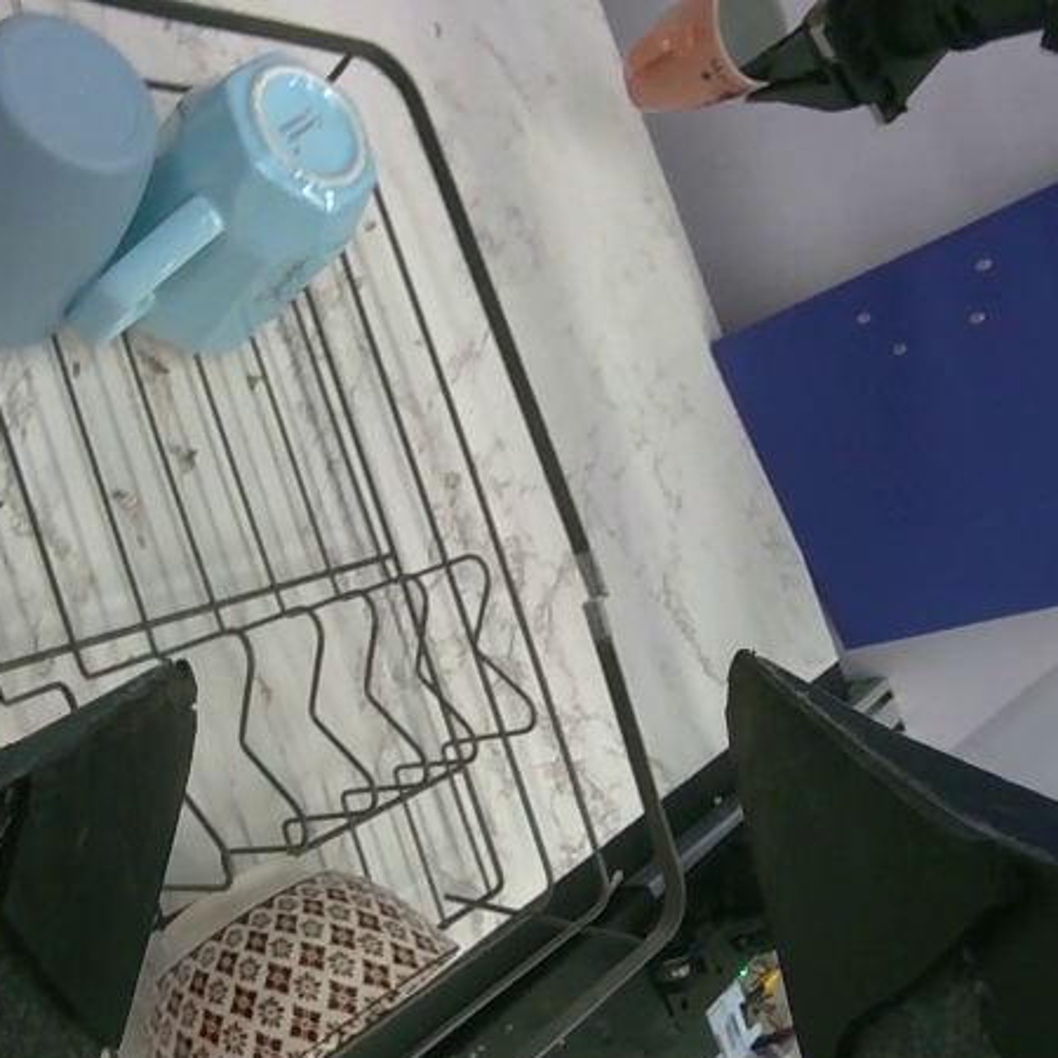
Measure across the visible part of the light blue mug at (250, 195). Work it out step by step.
Real size ≈ 12.3 cm
Edges: (176, 345), (312, 73)
Size in pixels = √((312 - 176)² + (345 - 73)²) = 304 px
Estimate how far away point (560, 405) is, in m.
0.601
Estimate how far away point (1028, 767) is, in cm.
44.1
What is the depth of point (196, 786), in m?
0.383
